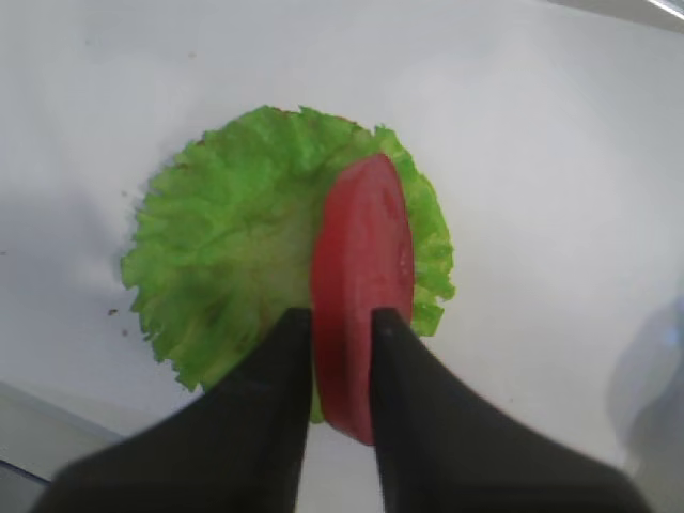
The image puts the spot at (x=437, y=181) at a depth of 20.9 cm.
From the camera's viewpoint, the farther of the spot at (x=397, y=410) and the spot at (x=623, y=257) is the spot at (x=623, y=257).
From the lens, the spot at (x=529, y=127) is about 20.7 cm away.
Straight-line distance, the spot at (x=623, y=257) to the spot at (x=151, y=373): 19.6 cm.
